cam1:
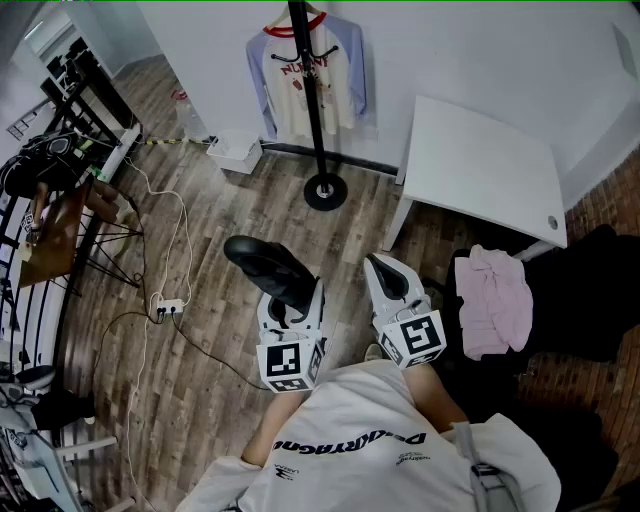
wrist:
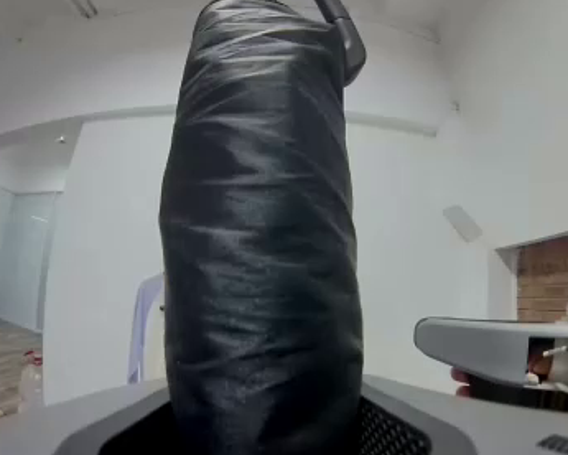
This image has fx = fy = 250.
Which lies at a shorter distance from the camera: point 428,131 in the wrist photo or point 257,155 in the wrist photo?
Point 257,155 in the wrist photo
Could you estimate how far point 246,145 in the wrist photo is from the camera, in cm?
6.8 cm
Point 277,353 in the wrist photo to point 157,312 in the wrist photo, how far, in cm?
96.6 cm
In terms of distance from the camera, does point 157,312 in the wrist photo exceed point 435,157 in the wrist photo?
No
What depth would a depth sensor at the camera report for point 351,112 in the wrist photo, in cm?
138.6 cm
